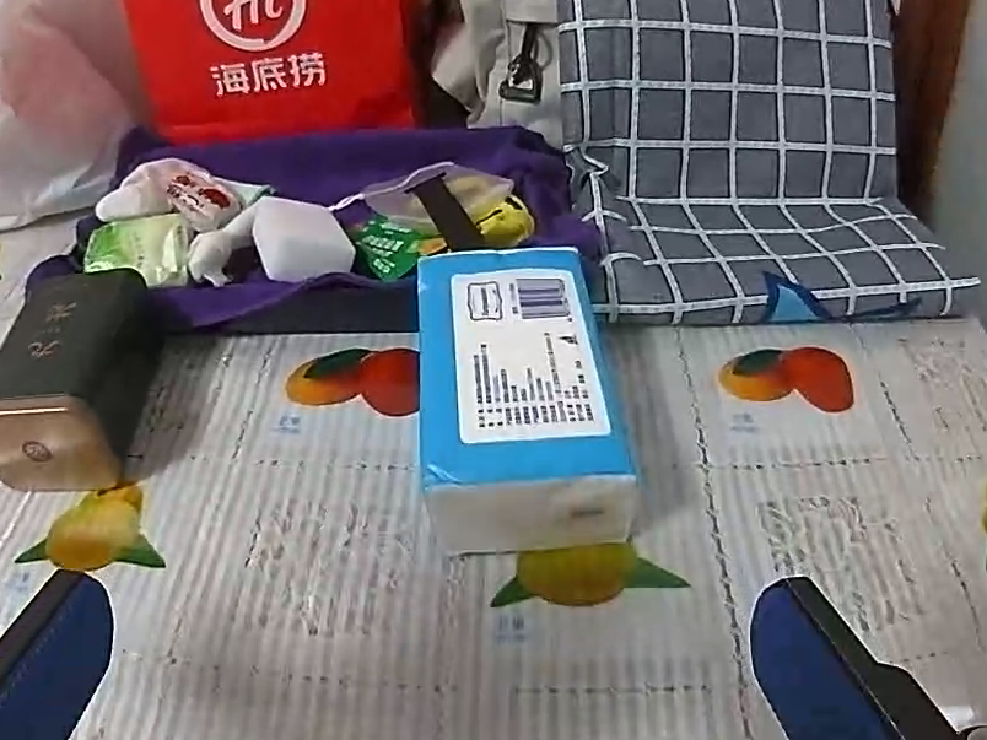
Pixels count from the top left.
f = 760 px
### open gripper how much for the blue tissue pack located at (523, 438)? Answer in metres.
0.087 metres

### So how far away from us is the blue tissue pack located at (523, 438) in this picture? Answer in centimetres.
31.3 centimetres

